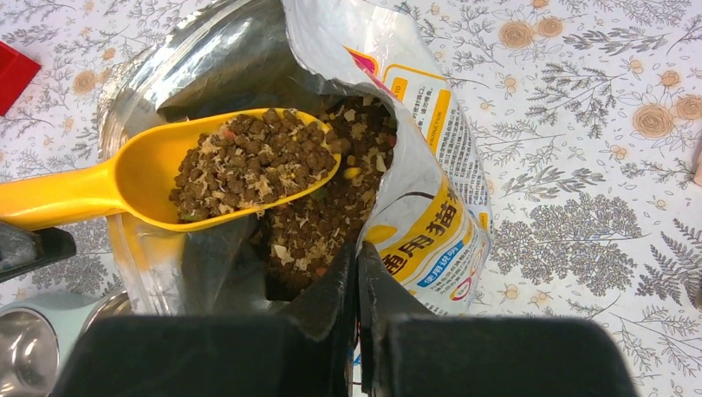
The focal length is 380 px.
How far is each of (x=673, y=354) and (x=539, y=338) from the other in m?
0.450

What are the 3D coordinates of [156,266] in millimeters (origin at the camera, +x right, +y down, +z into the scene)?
(-96, 34, 186)

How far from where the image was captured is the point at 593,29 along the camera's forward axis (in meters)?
0.441

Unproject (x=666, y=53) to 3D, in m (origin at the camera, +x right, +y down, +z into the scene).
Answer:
(0.359, -0.165, 0.417)

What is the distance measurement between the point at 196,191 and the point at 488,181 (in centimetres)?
32.6

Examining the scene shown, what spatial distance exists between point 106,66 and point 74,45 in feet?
0.257

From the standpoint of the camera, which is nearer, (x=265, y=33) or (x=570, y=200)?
(x=265, y=33)

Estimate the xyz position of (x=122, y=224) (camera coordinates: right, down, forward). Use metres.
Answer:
(-0.113, 0.013, 0.188)

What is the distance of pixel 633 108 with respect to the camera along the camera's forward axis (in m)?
0.409

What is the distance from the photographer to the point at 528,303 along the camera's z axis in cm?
38.0

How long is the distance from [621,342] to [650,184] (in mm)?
168

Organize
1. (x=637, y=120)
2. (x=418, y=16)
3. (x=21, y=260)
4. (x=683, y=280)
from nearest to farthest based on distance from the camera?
(x=21, y=260) < (x=683, y=280) < (x=637, y=120) < (x=418, y=16)

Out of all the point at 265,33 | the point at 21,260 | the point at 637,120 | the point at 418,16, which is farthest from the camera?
the point at 418,16

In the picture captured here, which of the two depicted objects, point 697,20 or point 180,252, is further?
point 697,20

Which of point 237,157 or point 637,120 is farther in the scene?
point 637,120

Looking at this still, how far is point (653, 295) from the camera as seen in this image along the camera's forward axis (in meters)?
0.361

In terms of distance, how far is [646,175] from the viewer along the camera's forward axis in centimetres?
38.9

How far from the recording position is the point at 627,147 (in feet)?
1.312

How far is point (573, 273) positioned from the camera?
37.9cm

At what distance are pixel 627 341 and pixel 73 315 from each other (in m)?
0.580

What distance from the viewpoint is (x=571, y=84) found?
429mm

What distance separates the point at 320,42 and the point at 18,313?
494mm

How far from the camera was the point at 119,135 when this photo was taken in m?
0.203
